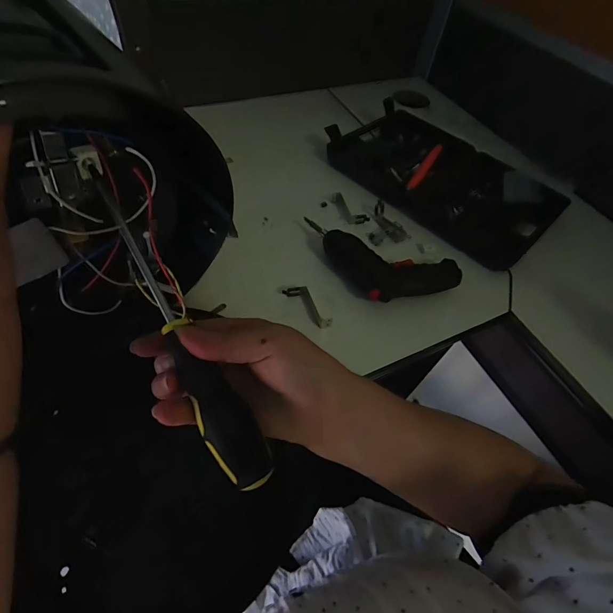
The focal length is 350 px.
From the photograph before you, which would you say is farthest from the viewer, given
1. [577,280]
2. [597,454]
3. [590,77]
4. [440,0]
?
[440,0]

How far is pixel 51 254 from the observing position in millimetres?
250

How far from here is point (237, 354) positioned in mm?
205

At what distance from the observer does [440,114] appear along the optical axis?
2.430ft

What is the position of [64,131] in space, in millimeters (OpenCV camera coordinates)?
(-143, -103, 207)

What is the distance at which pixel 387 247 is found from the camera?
49.3 cm

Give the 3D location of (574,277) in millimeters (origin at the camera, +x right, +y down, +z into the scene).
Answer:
(353, -38, 461)

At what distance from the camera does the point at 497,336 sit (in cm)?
48.7

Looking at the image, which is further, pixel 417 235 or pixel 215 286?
pixel 417 235

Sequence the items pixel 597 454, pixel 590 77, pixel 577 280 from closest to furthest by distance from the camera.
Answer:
pixel 597 454 → pixel 577 280 → pixel 590 77

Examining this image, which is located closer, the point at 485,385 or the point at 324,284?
the point at 324,284

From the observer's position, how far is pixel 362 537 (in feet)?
1.399

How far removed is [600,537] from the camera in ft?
0.662

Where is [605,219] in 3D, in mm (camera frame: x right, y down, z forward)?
(475, -138, 557)

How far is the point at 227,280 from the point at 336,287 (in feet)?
0.440

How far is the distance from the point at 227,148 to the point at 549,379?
580mm

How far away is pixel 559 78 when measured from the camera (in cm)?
62.9

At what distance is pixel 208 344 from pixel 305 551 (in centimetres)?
39.1

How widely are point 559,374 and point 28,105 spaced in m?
0.515

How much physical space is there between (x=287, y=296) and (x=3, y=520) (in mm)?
300

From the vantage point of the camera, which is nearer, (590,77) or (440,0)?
(590,77)

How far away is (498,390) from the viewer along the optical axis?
0.545m

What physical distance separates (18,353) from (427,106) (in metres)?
0.831
